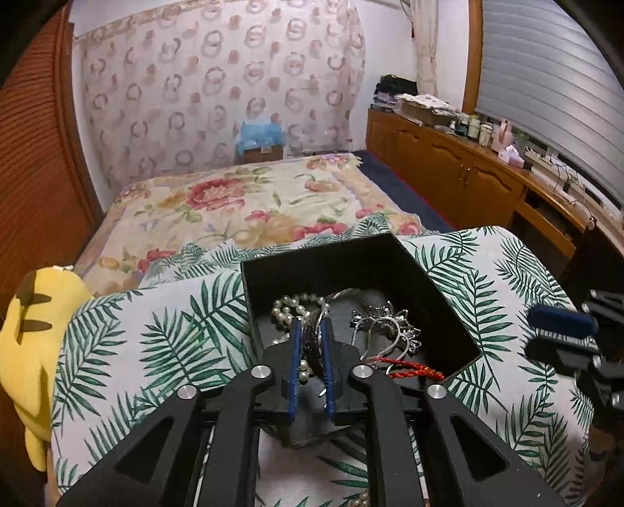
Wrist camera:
Question: How far off is the palm-leaf cloth at 156,332 from the floral bed at 242,207? A rough figure will do.
Answer: 75 centimeters

Question: Are the camera and the palm-leaf cloth at 156,332 separated by more than 40 centimeters?
Answer: no

Question: Estimate the camera's range to the floral bed at 242,207. A rough figure will do.
Answer: 86 centimeters

Question: What is the distance between the wooden cabinet at 460,172 and the black open box at 324,269, measured point to point? A rough figure will do.
Answer: 142 centimeters

Question: distance from camera to the black open box at 324,269? A rough figure will do.
Answer: 19 centimeters

Question: How far does pixel 373,180 lie from the point of view of this shot? A rough figure will do.
Answer: 108 centimeters

Question: which is deeper the wooden cabinet at 460,172 or pixel 349,94
Answer: pixel 349,94

